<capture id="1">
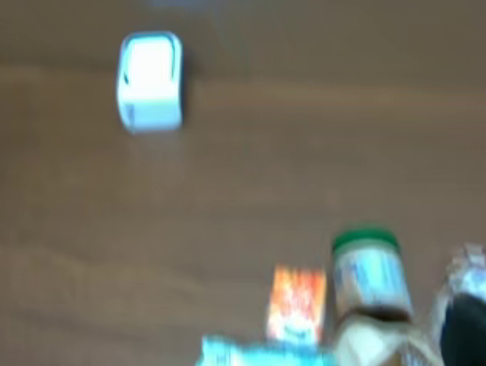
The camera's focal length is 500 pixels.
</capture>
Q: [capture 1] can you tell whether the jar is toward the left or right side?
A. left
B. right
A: B
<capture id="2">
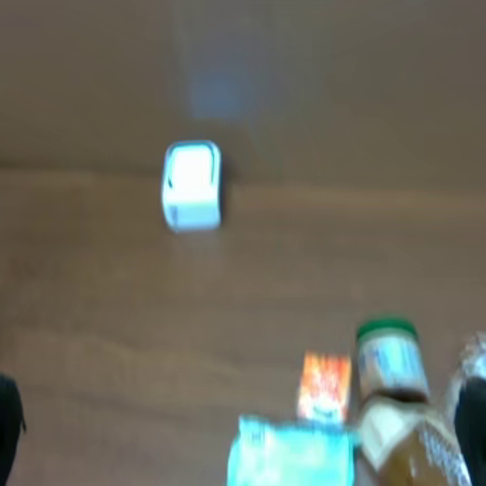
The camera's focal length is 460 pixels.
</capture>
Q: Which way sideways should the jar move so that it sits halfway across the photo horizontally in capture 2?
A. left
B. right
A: A
